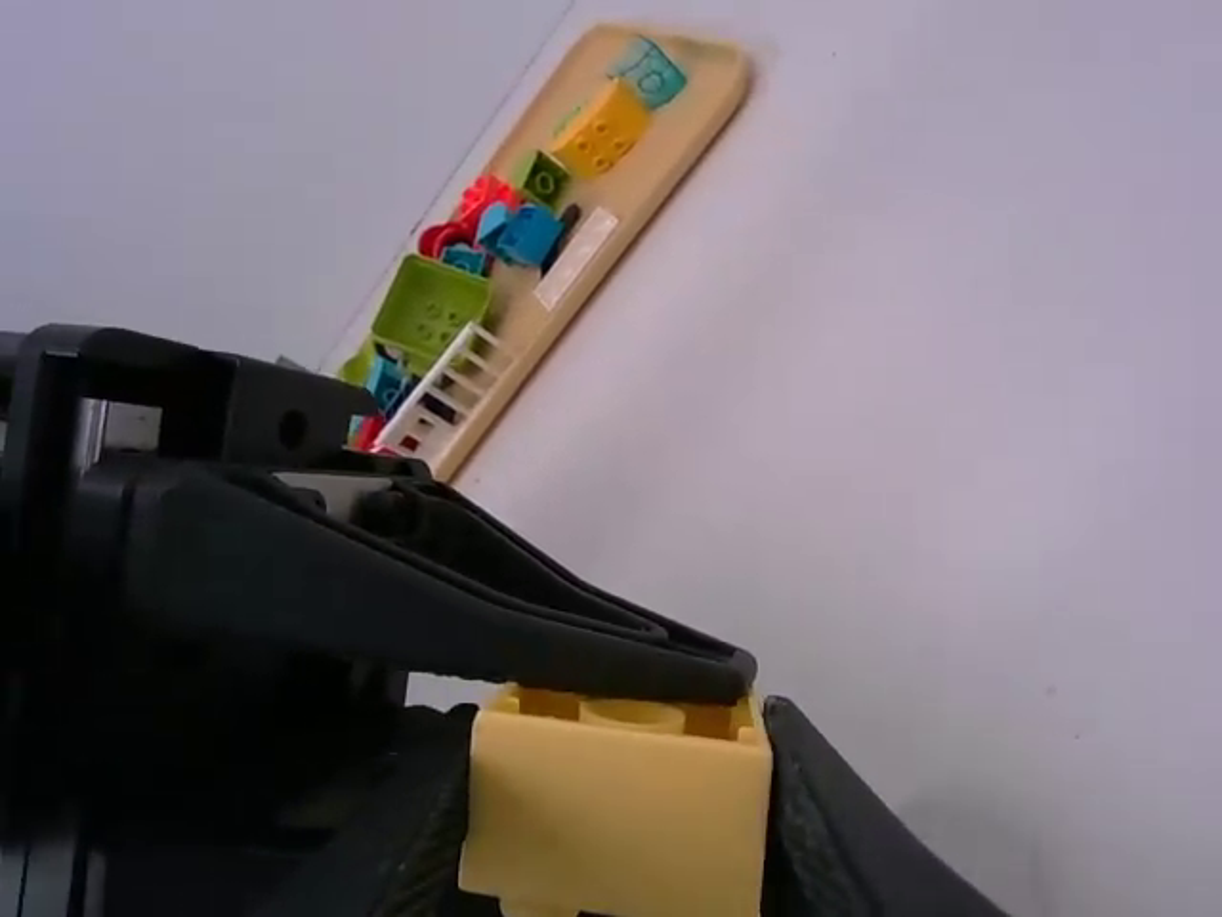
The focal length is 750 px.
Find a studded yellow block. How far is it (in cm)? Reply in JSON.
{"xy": [608, 125], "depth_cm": 46.2}
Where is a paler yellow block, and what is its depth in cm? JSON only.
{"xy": [613, 807], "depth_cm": 7.5}
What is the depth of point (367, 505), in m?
0.129
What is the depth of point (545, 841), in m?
0.076
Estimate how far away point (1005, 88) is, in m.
0.278
